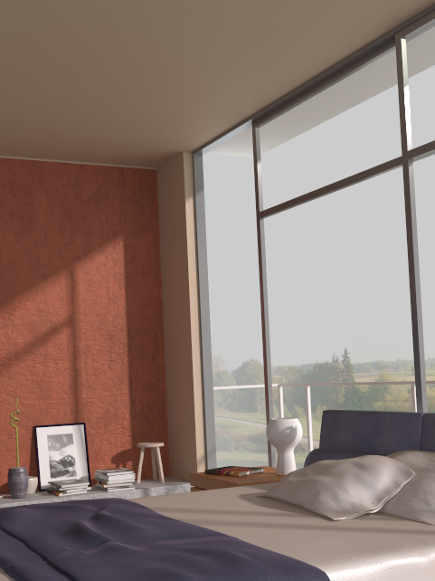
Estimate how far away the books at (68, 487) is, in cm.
663.4
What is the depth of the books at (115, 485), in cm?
676.7
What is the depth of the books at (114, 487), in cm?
679.0
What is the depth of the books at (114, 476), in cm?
678.8
